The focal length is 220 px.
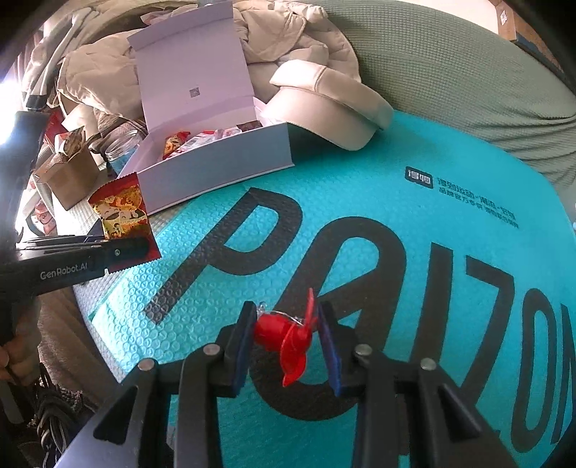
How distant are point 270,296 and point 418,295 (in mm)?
113

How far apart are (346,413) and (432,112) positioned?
592 millimetres

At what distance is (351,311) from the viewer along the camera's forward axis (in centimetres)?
14.5

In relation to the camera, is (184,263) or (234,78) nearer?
(184,263)

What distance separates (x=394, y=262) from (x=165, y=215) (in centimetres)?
24.7

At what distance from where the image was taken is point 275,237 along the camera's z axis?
194 mm

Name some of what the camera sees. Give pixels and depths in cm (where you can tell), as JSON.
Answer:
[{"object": "padded jacket", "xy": [288, 32]}, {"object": "small red plastic propeller toy", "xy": [288, 336], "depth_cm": 10.1}, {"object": "brown cardboard box", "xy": [68, 172]}, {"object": "mailer", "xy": [360, 201], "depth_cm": 21.0}]

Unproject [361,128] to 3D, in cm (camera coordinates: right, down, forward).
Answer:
(9.6, -15.3, 24.0)

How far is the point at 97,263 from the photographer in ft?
0.296

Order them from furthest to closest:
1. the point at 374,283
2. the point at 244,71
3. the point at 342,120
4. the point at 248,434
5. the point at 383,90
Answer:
the point at 383,90, the point at 244,71, the point at 342,120, the point at 374,283, the point at 248,434

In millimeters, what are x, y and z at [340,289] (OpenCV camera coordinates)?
(40, 30, 156)

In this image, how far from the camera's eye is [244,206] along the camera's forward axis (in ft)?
0.734

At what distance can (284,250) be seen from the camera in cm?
18.4

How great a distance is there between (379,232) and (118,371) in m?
0.257

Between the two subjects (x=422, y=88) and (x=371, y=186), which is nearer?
(x=371, y=186)

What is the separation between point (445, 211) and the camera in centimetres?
19.1

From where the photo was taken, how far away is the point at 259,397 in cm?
11.3

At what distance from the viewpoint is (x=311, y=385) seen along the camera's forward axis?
0.116m
